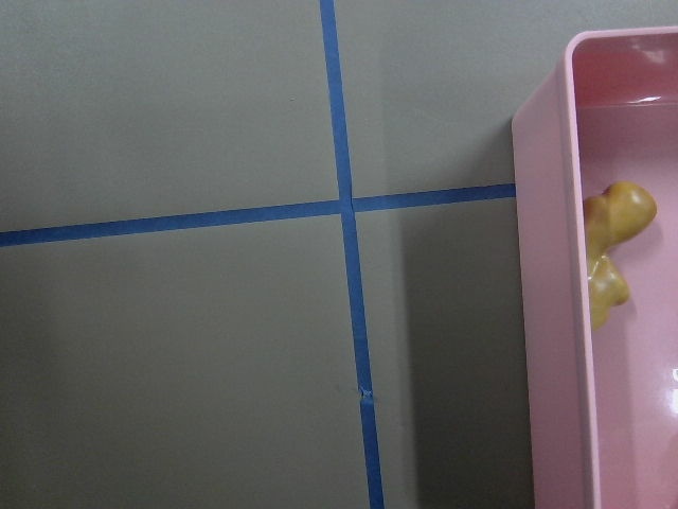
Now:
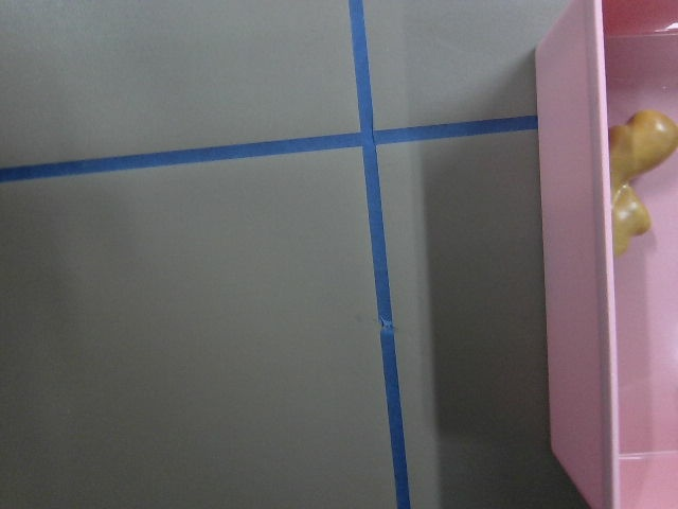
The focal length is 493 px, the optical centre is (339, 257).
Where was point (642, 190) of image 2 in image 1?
[621, 258]
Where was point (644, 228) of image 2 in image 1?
[623, 299]
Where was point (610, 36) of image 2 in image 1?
[585, 107]
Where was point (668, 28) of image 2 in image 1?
[642, 99]
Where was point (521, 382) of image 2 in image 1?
[504, 453]
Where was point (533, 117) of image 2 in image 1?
[511, 185]
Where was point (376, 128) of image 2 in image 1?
[355, 196]
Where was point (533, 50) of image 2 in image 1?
[510, 120]
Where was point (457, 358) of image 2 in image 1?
[438, 429]
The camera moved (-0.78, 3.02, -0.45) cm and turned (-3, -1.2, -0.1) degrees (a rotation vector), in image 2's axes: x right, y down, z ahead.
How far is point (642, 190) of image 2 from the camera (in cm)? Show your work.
Same point in image 1: (621, 258)
Lens distortion: small
Without the rotation = (621, 258) rotated by (3, 1.2, 0.1) degrees = (635, 233)
Disparity in y = 233 - 190 = 43 px
Pixels from centre = 233 - 257 = -24 px
Depth = (focal length × move down - pixels from centre × move ahead) / disparity = (493 × 3.02 - (-24) × (-0.45)) / 43 = (1488.86 - 10.8) / 43 = 1478.06 / 43 = 34.4 cm
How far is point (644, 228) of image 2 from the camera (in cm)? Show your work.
Same point in image 1: (623, 299)
Lens distortion: small
Without the rotation = (623, 299) rotated by (3, 1.2, 0.1) degrees = (636, 274)
Disparity in y = 274 - 228 = 46 px
Pixels from centre = 274 - 257 = 17 px
Depth = (focal length × move down - pixels from centre × move ahead) / disparity = (493 × 3.02 - 17 × (-0.45)) / 46 = (1488.86 - (-7.65)) / 46 = 1496.51 / 46 = 32.5 cm
